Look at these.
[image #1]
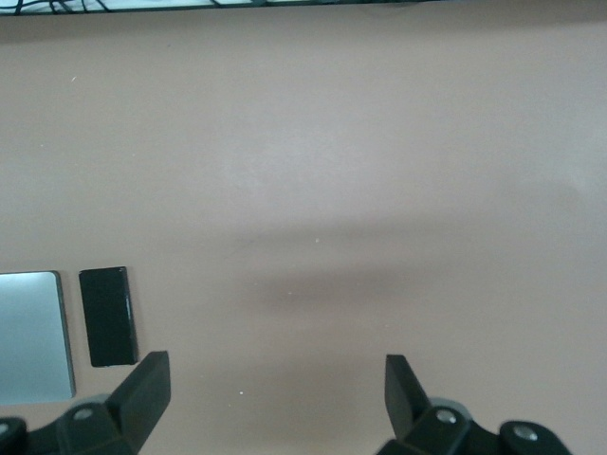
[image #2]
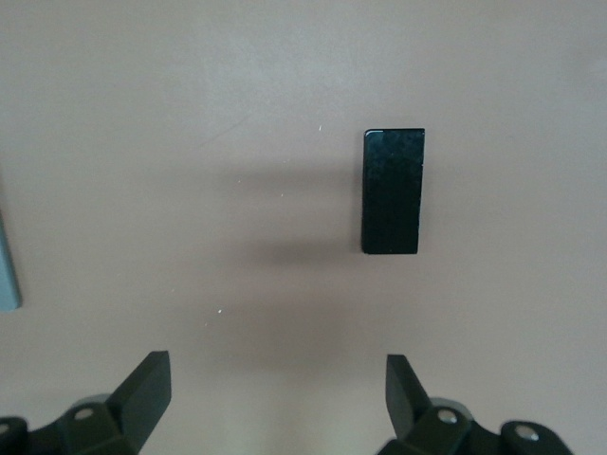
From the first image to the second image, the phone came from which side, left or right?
left
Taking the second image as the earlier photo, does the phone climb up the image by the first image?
no
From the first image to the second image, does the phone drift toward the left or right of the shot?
right
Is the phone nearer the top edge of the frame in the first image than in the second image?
no
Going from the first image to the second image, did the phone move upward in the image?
yes
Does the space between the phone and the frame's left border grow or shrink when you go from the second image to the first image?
shrink
